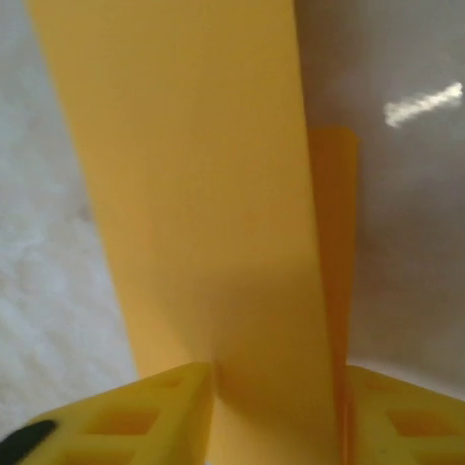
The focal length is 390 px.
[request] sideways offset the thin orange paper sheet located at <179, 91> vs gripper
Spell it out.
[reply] nineteen millimetres to the left
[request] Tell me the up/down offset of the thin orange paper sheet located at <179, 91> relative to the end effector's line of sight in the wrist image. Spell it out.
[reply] sixty-five millimetres up
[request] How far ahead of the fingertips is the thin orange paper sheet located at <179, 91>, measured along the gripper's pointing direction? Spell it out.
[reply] eleven millimetres
